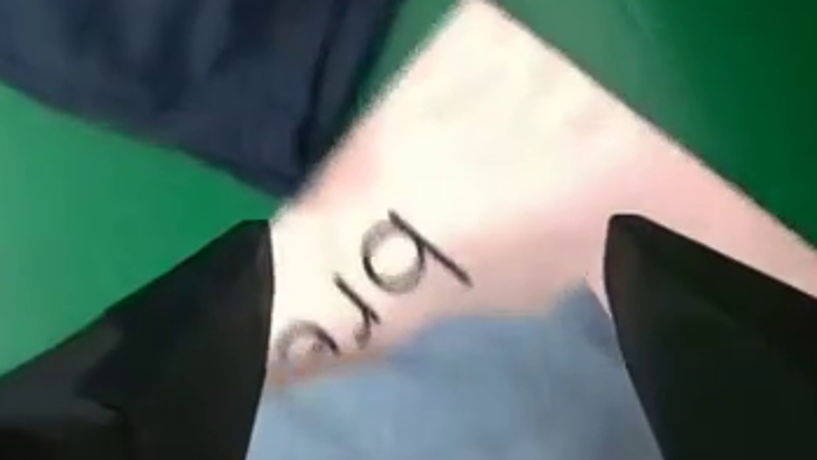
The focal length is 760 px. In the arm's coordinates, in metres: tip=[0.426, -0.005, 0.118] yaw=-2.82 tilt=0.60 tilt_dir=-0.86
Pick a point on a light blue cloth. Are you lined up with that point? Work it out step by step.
Light blue cloth: at (458, 440)
Going straight down, the gripper lands at: (499, 274)
Gap right in the image: about -0.005 m
Gap up in the image: about -0.035 m
Image right, in the arm's axes = (cos(yaw), sin(yaw)) = (cos(-2.82), sin(-2.82)) = (-0.949, -0.316)
Image up, in the arm's axes = (-sin(yaw), cos(yaw)) = (0.316, -0.949)
Move = gap right * image right + gap up * image up = -0.005 * (-0.949, -0.316) + (-0.035) * (0.316, -0.949) = (-0.006, 0.035) m
Goal = tip + move = (0.426, -0.005) + (-0.006, 0.035) = (0.420, 0.030) m
Distance to move = sqrt((-0.006)^2 + 0.035^2) = 0.036 m
Lined up (within 0.02 m)? 0.036 >= 0.02, so no
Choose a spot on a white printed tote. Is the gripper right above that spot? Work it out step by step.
White printed tote: at (430, 159)
Going straight down, the gripper lands at: (499, 274)
Gap right in the image: about -0.020 m
Gap up in the image: about 0.034 m
Image right, in the arm's axes = (cos(yaw), sin(yaw)) = (cos(-2.82), sin(-2.82)) = (-0.949, -0.316)
Image up, in the arm's axes = (-sin(yaw), cos(yaw)) = (0.316, -0.949)
Move = gap right * image right + gap up * image up = -0.020 * (-0.949, -0.316) + 0.034 * (0.316, -0.949) = (0.030, -0.026) m
Goal = tip + move = (0.426, -0.005) + (0.030, -0.026) = (0.456, -0.031) m
Distance to move = sqrt(0.030^2 + (-0.026)^2) = 0.040 m
Lined up (within 0.02 m)? 0.040 >= 0.02, so no
